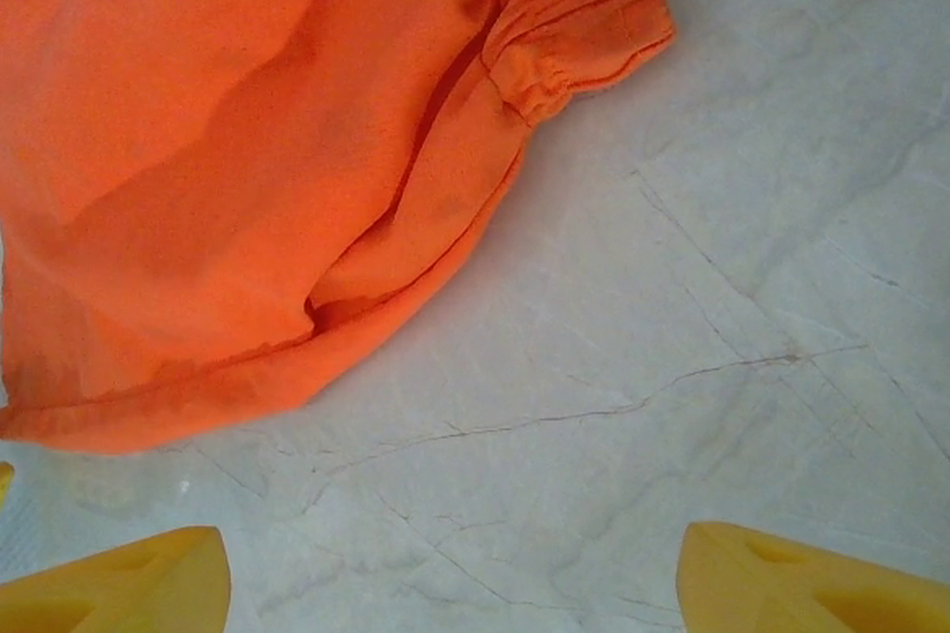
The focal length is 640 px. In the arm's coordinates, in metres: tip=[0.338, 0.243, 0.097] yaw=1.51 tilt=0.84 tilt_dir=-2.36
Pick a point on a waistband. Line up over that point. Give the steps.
Waistband: at (578, 8)
Going straight down, the gripper lands at: (662, 475)
Gap right in the picture: about -0.002 m
Gap up in the picture: about 0.105 m
Picture right, in the arm's axes = (cos(yaw), sin(yaw)) = (cos(1.51), sin(1.51)) = (0.061, 0.998)
Picture up, in the arm's axes = (-sin(yaw), cos(yaw)) = (-0.998, 0.061)
Move = gap right * picture right + gap up * picture up = -0.002 * (0.061, 0.998) + 0.105 * (-0.998, 0.061) = (-0.105, 0.004) m
New position = tip + move = (0.338, 0.243) + (-0.105, 0.004) = (0.233, 0.247) m
Distance to move = sqrt((-0.105)^2 + 0.004^2) = 0.105 m
Lined up already (within 0.02 m)? 0.105 >= 0.02, so no
